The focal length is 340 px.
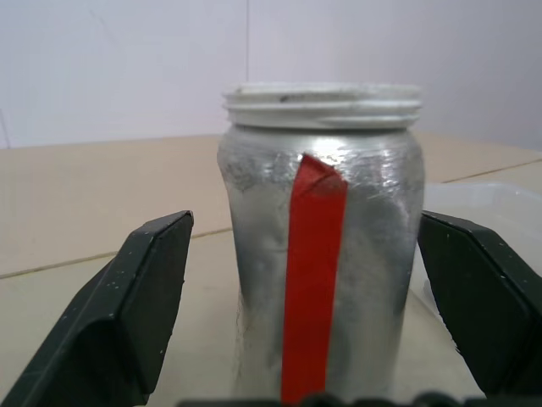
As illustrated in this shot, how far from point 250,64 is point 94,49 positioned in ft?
0.88

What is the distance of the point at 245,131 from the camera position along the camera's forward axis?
0.07 meters

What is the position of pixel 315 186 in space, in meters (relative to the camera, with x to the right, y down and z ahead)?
(0.008, -0.003, 0.059)

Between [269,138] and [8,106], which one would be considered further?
[8,106]

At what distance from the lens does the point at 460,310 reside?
75mm

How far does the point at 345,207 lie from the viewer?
61 mm

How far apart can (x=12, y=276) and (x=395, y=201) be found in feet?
0.69

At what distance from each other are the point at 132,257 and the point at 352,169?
0.05 m

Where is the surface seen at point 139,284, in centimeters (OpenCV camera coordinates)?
(-2.5, 1.5, 6.3)

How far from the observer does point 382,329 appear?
0.07 metres

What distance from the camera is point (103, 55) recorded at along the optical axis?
0.50 m

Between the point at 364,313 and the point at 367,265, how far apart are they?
0.035 feet

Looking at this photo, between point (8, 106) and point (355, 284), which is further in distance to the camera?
point (8, 106)

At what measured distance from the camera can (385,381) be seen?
0.08 metres

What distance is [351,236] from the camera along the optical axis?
6.3cm

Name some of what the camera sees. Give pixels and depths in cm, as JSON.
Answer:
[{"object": "jar", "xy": [321, 255], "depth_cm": 6.3}]

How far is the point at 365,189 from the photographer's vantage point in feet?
0.20
